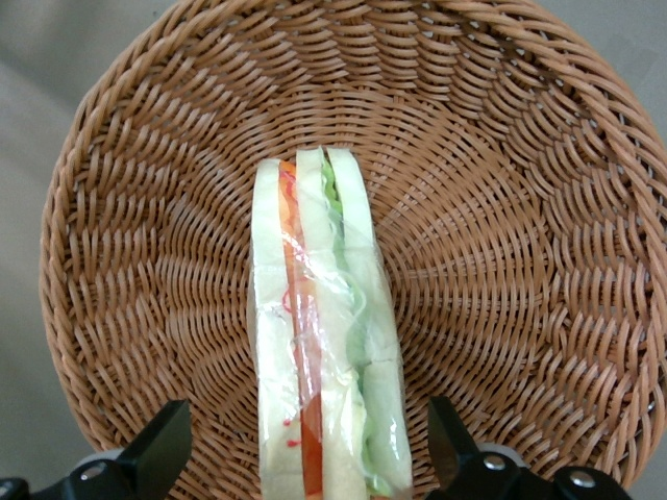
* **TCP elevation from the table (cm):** 7.9
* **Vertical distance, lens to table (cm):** 23.1
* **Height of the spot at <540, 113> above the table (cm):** 4.2
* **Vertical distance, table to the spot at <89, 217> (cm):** 4.7
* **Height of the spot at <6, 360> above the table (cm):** 0.0
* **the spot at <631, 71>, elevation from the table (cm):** 0.0
